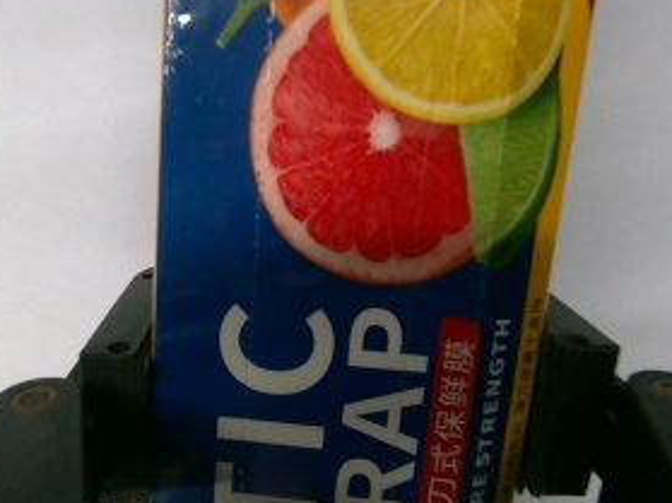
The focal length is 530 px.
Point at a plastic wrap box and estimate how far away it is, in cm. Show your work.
Pixel: (362, 333)
Opposite edges: (160, 253), (547, 265)
Size in the image = √((547 - 160)² + (265 - 253)²) = 387 px
Physical size ≈ 5.0 cm
Depth = focal length · physical size / size in the image = 530 · 5.0 / 387 = 6.8 cm
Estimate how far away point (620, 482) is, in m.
0.066
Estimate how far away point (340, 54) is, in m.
0.061
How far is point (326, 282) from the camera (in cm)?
6.7
